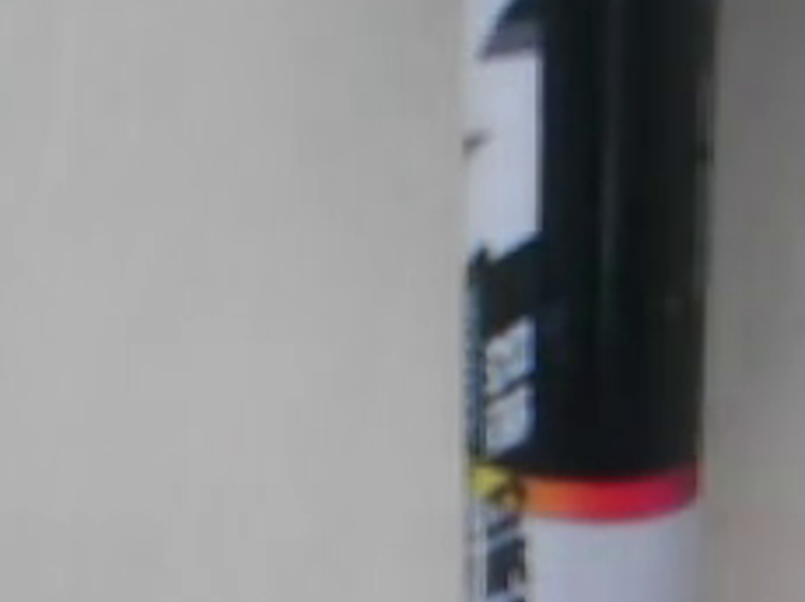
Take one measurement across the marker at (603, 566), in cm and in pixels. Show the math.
True span ≈ 1.4 cm
Edge pixels: (468, 563), (699, 569)
Apparent span = sqrt((699 - 468)^2 + (569 - 563)^2) = 231 px
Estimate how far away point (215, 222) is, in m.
0.14
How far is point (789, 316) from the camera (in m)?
0.12
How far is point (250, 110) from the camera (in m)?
0.14
